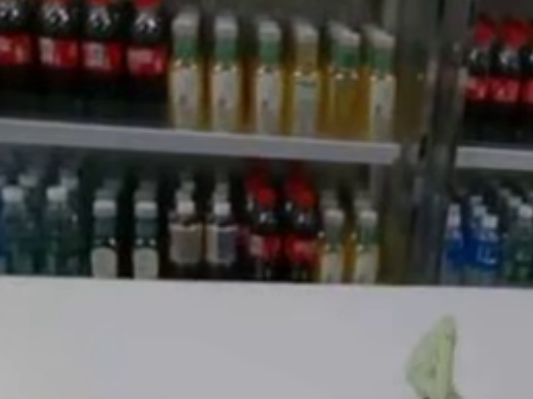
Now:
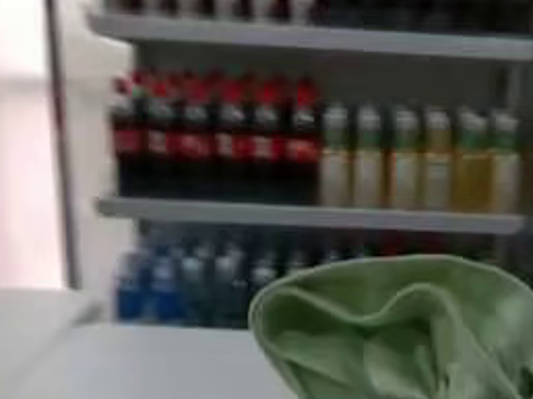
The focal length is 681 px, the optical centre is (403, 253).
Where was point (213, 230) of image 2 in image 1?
[41, 154]
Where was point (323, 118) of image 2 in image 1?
[171, 25]
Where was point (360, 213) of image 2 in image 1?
[219, 138]
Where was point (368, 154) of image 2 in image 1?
[226, 69]
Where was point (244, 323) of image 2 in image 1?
[86, 268]
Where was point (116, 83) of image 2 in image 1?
out of view
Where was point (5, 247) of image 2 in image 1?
out of view
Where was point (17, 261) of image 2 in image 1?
out of view
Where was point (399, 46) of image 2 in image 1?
out of view
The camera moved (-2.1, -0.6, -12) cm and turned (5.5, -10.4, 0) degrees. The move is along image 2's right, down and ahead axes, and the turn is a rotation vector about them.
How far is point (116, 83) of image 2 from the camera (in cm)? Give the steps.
In image 1: out of view, so can't triangulate
Depth by eye ≈ 132.5 cm
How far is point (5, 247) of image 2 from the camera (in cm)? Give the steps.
In image 1: out of view, so can't triangulate
Depth by eye ≈ 206.5 cm
